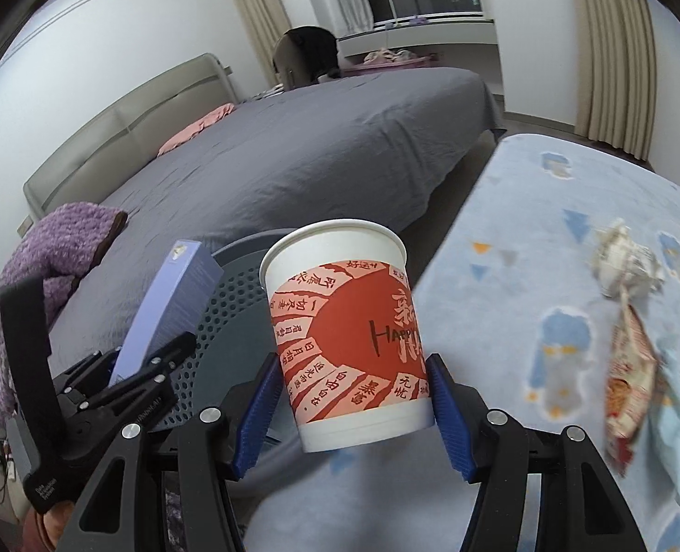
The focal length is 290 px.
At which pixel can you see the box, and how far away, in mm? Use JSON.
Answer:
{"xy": [167, 312], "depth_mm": 177}

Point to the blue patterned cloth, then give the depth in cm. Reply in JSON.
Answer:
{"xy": [536, 211], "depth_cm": 24.1}

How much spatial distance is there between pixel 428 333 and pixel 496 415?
12.4 cm

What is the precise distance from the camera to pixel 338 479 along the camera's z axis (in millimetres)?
138

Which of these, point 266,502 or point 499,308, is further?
point 499,308

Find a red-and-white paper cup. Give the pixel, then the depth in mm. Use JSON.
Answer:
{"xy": [347, 331], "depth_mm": 95}

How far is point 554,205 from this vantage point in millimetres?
240

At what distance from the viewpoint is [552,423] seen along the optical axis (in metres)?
0.12

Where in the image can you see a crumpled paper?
[625, 262]

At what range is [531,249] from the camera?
8.35 inches

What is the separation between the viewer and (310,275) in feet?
0.34

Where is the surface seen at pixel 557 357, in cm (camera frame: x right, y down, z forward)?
(14.6, 5.3, 14.5)

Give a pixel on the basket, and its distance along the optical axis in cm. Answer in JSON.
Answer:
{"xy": [230, 312], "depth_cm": 35.8}

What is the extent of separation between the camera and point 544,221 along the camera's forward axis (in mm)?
229

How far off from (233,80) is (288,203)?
255.7 cm

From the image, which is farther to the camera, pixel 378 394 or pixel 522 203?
pixel 522 203

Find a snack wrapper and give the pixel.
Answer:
(629, 372)

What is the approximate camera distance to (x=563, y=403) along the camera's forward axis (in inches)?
4.86

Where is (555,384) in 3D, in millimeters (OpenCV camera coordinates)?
(138, 67, 134)

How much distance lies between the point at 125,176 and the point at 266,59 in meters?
1.73

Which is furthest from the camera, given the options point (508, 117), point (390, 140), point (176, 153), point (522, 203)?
point (508, 117)

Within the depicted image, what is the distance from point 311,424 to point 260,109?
1.50 meters

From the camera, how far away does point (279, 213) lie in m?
0.43
